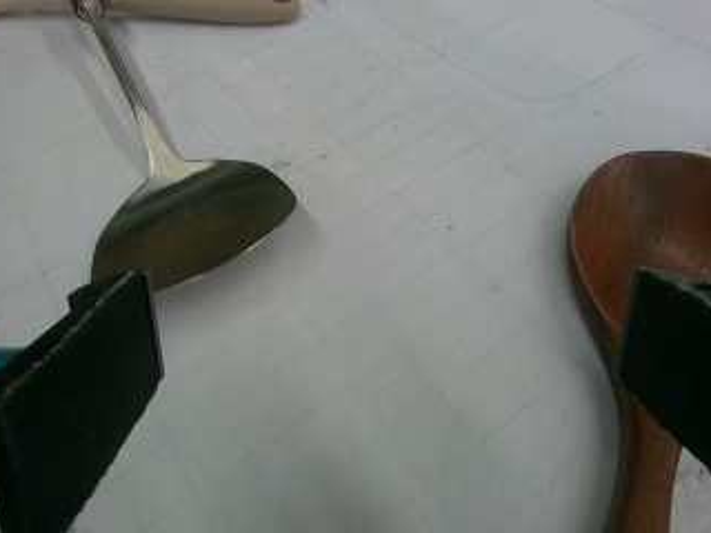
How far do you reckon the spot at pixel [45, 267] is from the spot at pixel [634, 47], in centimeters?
roughly 30.4 cm
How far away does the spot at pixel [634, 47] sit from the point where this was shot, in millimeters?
roughly 254 mm
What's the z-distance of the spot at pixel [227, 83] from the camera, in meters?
roughly 0.263 m
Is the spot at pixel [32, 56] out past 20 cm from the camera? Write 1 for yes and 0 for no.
1
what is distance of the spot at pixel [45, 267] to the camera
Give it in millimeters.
roughly 201 mm
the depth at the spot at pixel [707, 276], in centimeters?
roughly 16.8 cm
